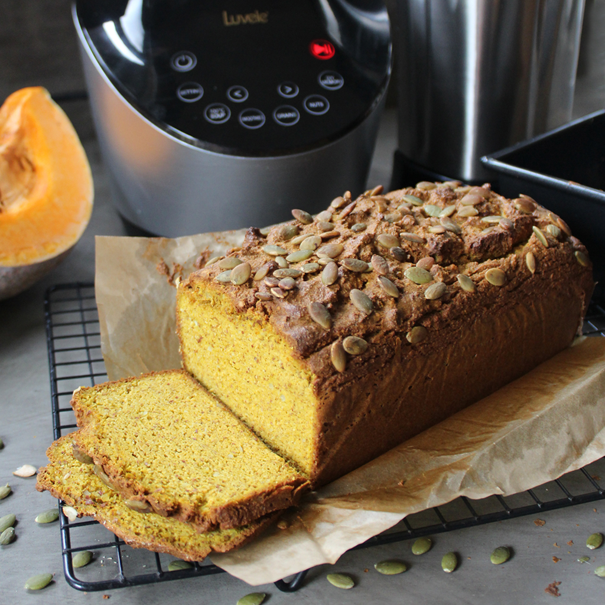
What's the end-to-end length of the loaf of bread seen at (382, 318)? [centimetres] 20.0
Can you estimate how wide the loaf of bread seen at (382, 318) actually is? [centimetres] 12.1
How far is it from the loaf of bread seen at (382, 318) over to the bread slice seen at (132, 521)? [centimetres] 14.3
